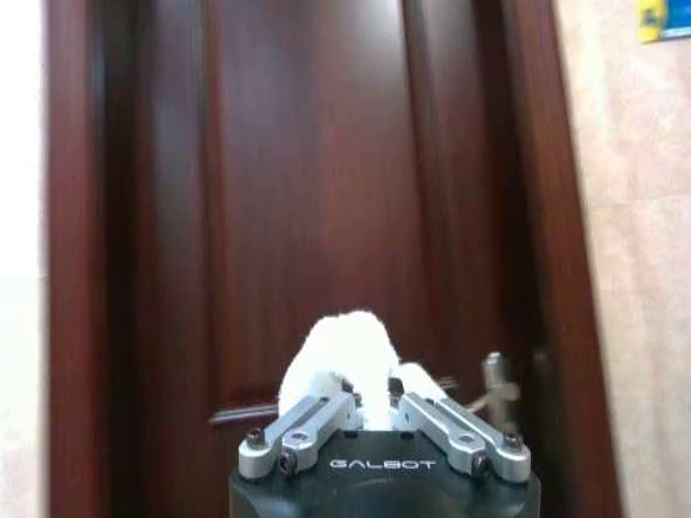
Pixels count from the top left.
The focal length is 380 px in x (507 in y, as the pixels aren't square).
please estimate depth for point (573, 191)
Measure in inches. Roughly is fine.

about 24 in

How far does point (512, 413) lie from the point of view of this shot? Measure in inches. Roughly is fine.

about 27 in

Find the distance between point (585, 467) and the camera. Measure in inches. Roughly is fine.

about 23 in

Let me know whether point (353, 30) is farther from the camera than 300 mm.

yes

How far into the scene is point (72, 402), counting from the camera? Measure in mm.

about 514 mm

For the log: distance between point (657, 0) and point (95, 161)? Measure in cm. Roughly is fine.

about 93 cm

